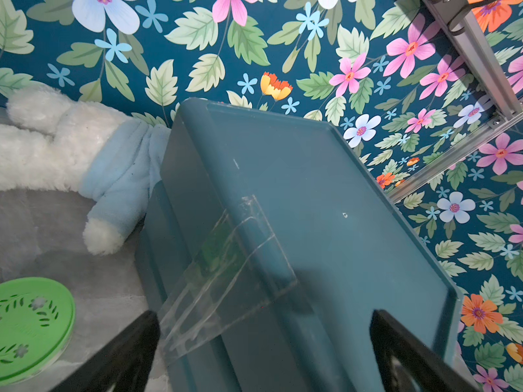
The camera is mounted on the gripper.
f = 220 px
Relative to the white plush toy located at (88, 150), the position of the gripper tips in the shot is lower.
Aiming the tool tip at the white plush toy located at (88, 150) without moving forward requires 19.7 centimetres to the left and 2.4 centimetres up.
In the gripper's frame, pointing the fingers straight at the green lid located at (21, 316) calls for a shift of 19.2 centimetres to the left and 6.5 centimetres down.
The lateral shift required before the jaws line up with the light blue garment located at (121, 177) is 16.4 centimetres to the left.
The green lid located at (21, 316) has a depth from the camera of 16.8 centimetres.
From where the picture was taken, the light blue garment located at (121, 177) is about 24.2 centimetres away.
